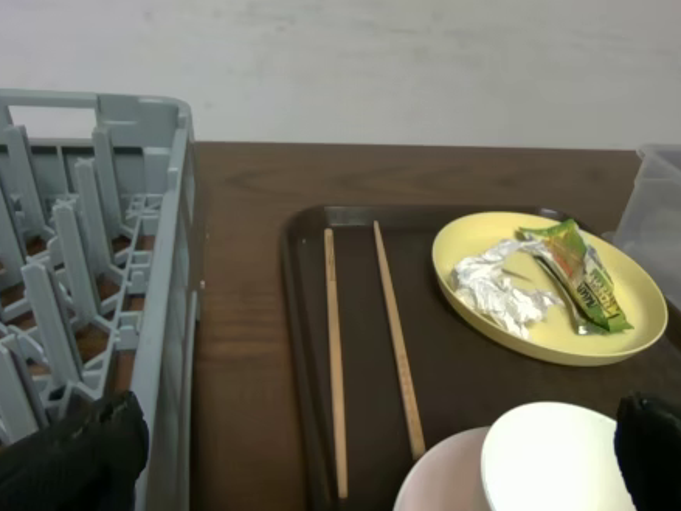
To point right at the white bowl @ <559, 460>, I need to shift 6.9 cm to the right and 8.6 cm down.
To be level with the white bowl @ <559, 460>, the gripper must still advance 6.4 cm.
